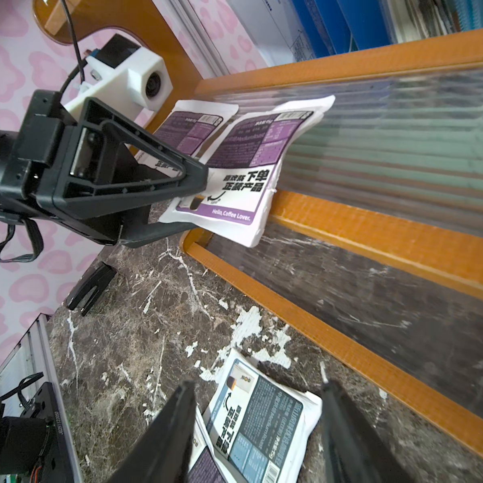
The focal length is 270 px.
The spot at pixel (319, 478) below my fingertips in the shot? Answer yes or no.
yes
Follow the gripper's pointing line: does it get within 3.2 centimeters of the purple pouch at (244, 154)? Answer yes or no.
no
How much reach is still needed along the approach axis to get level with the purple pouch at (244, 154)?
0.141 meters
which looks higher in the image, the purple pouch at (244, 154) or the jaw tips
the purple pouch at (244, 154)
